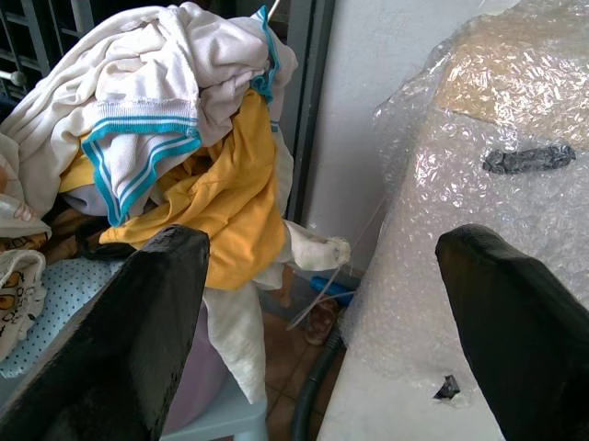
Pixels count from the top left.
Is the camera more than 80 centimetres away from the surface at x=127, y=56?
no
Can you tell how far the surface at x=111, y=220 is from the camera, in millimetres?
286 millimetres
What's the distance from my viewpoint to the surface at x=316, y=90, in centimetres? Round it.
88 centimetres
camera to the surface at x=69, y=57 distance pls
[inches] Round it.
14 inches
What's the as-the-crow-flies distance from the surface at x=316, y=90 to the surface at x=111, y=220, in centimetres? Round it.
69 centimetres
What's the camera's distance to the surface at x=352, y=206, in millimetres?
1001 millimetres
